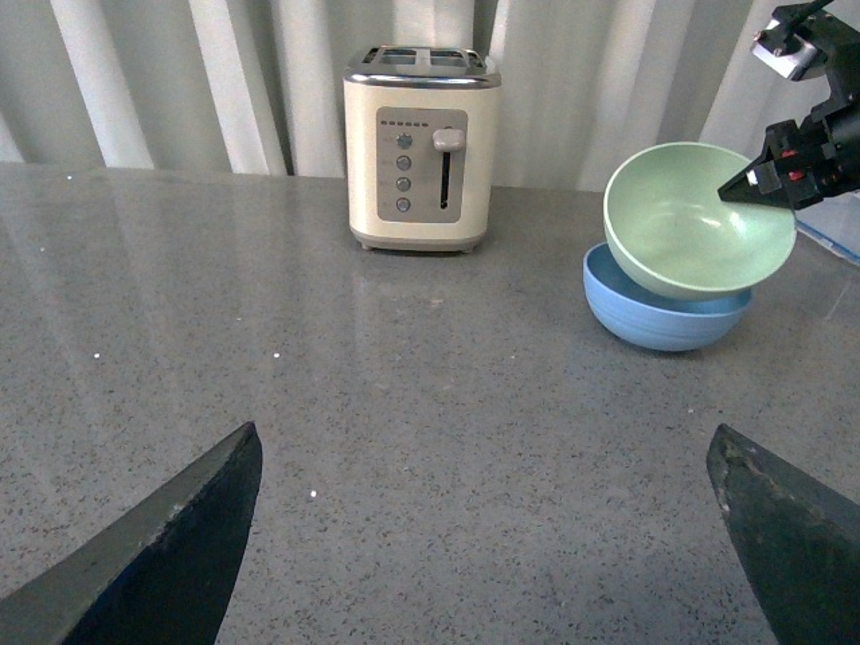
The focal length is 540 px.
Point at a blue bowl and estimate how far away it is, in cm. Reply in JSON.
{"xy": [652, 321], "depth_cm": 40.8}
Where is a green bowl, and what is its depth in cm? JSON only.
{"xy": [688, 245], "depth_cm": 47.0}
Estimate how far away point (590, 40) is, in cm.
68.4
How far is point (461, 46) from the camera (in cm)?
67.6
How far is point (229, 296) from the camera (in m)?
0.508
